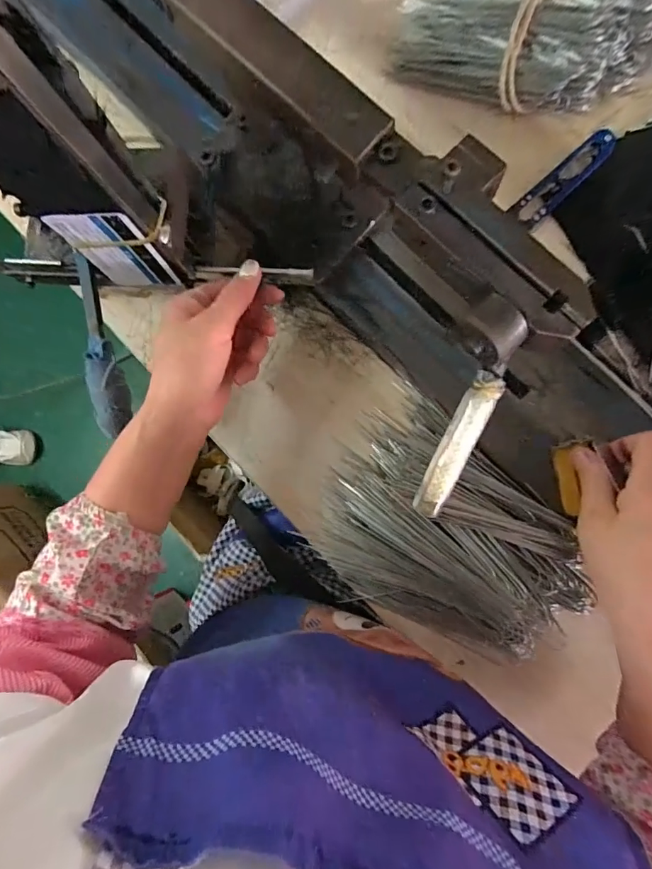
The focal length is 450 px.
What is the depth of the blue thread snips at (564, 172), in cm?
36.3
